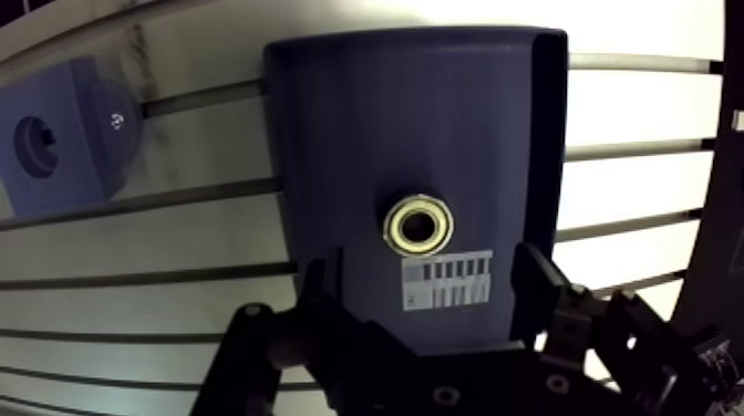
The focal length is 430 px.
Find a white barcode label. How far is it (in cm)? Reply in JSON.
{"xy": [447, 279], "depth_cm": 22.9}
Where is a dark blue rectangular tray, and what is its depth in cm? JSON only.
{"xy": [376, 121], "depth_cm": 19.2}
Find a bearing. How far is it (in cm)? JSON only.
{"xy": [419, 225], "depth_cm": 21.0}
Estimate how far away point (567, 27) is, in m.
0.175
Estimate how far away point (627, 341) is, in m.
0.120
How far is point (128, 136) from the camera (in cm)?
18.9
